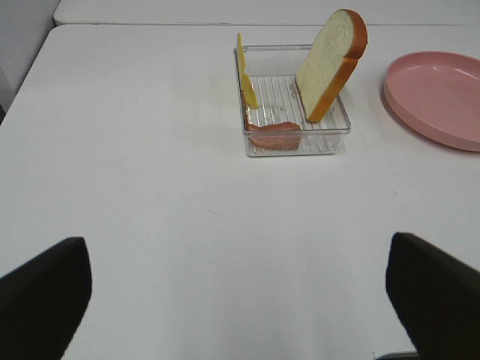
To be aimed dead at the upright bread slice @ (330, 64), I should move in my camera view up.
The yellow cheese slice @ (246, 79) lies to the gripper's right.
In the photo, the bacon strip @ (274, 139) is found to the right of the gripper.
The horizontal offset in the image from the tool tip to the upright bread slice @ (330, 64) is twelve centimetres right.
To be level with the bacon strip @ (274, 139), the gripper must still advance thirty-four centimetres.
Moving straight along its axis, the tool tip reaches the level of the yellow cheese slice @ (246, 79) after forty-three centimetres.
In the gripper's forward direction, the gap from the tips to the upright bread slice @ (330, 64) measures thirty-nine centimetres.
